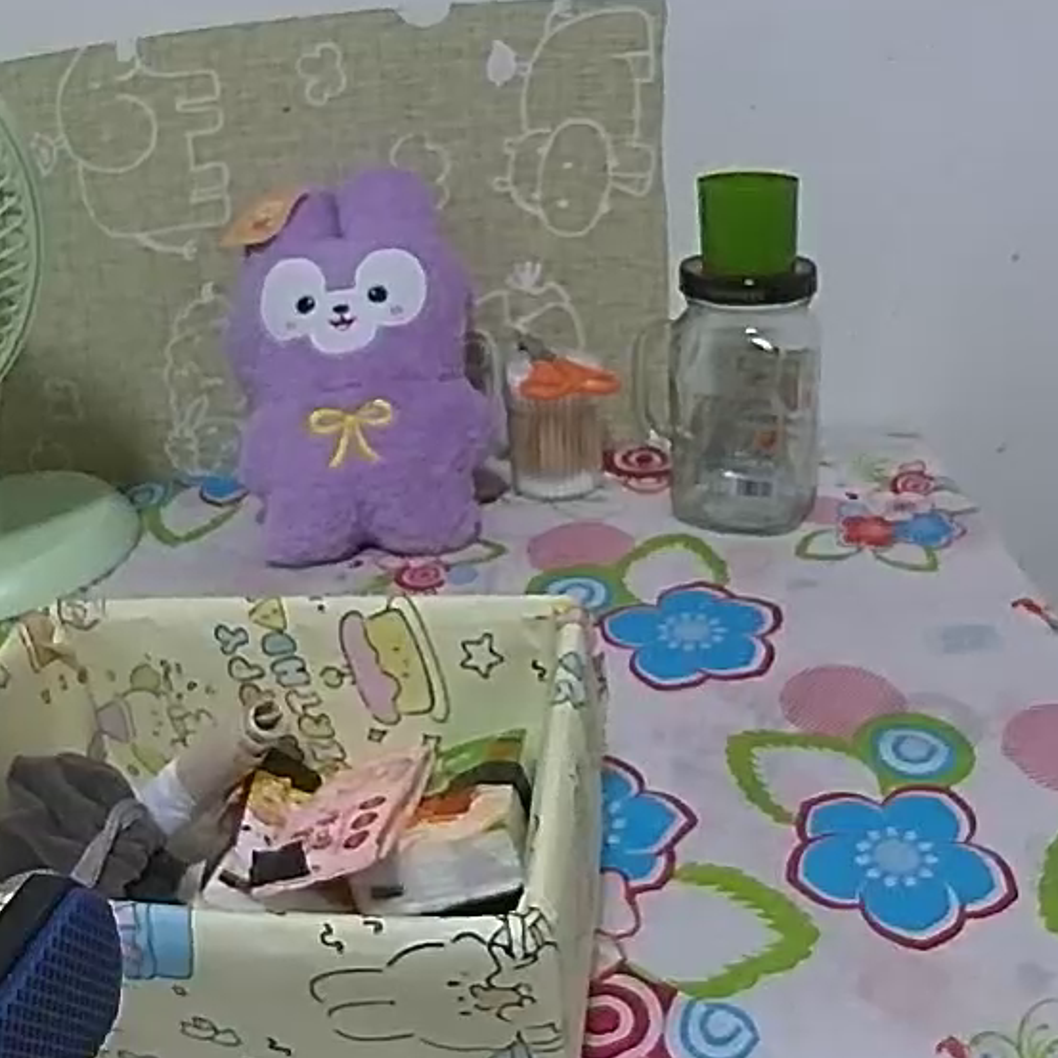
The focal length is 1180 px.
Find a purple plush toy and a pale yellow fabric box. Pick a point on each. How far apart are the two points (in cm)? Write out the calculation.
Purple plush toy: pixel (366, 431), depth ≈ 59.8 cm
Pale yellow fabric box: pixel (259, 1028), depth ≈ 25.8 cm
Offset in the image plane ≈ 18.1 cm
Depth offset = 59.8 - 25.8 = 34.0 cm
Straight-line distance = sqrt(offset in the image plane^2 + depth offset^2) = sqrt(18.1^2 + 34.0^2) = 38.5 cm
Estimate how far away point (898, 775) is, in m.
0.44
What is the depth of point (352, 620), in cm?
38.1
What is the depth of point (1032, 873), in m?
0.39
